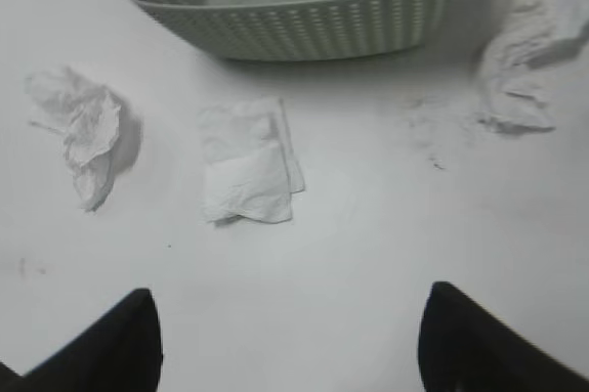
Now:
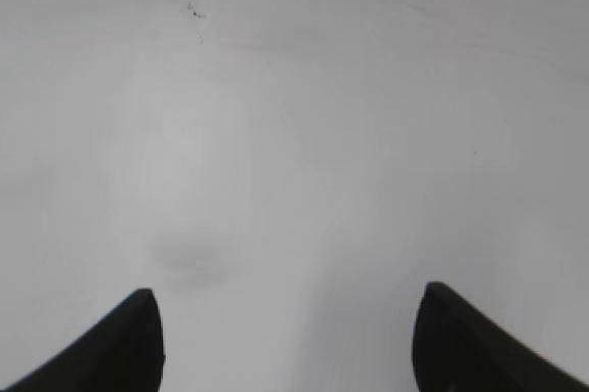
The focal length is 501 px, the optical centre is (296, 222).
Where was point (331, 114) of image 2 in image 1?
[566, 288]
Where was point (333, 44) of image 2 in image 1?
[584, 216]
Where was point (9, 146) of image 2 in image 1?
[236, 242]
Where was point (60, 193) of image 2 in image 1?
[267, 296]
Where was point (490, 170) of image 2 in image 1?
out of view
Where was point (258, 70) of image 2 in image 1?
[492, 224]
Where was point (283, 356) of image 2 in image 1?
out of view
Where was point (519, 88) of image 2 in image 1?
out of view
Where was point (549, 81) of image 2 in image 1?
out of view
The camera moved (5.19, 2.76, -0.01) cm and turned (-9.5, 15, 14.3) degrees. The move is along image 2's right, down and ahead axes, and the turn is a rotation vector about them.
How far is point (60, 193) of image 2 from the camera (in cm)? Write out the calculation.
Same point in image 1: (267, 296)
Lens distortion: small
Without the rotation = (267, 296) rotated by (9.5, -15, -14.3) degrees = (142, 236)
Shift in x = 142 - 60 = 82 px
Pixels from centre = 142 - 296 = -154 px
Depth = (focal length × move right - pixels from centre × move ahead) / shift = (501 × 5.19 - (-154) × (-0.01)) / 82 = (2600.19 - 1.54) / 82 = 2598.65 / 82 = 31.7 cm
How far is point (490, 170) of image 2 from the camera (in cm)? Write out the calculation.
Same point in image 1: out of view, so can't triangulate
Depth ≈ 33.3 cm
